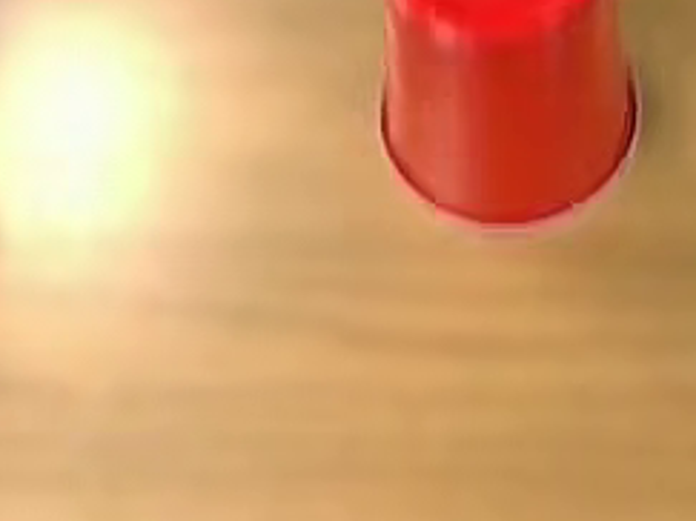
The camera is 38.0 centimeters above the table.
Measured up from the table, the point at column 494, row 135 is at 6.3 centimeters.
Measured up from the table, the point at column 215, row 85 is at 0.0 centimeters.
